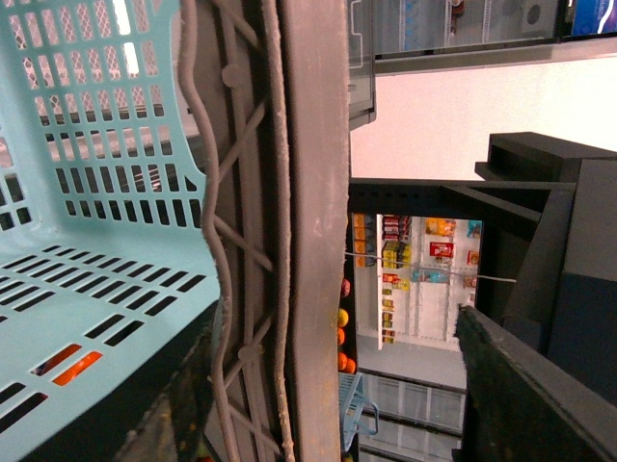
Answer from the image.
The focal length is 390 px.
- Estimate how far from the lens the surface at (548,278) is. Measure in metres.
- 0.315 m
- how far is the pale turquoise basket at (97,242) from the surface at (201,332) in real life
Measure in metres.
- 0.284 m
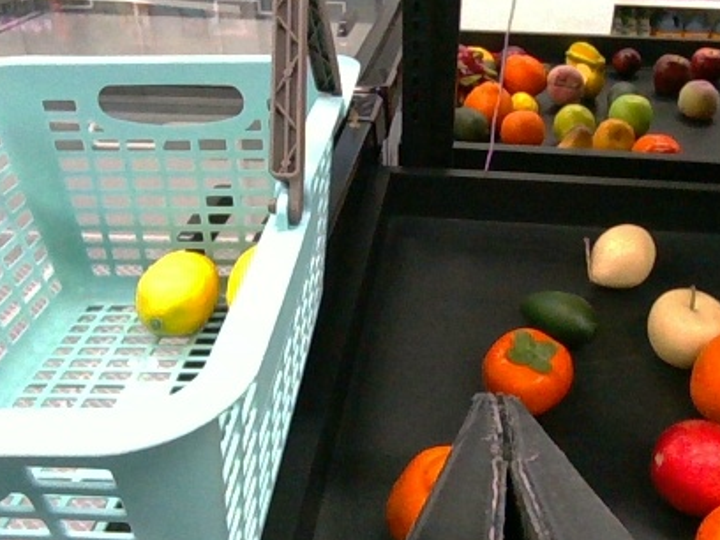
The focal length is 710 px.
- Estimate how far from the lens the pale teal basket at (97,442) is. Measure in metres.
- 0.192 m
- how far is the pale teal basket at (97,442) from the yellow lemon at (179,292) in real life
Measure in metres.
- 0.330 m
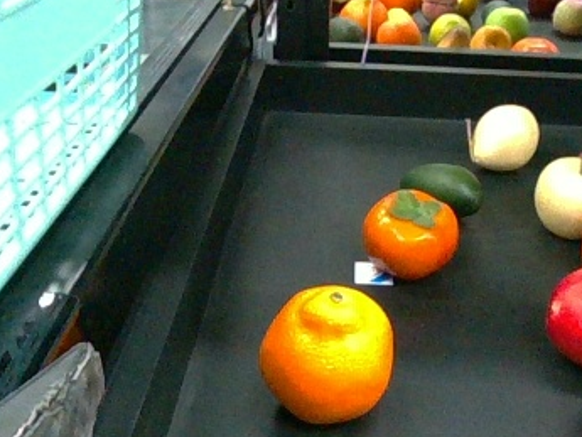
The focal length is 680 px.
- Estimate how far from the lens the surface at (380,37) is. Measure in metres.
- 1.188 m
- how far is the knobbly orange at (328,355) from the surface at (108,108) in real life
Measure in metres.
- 0.230 m
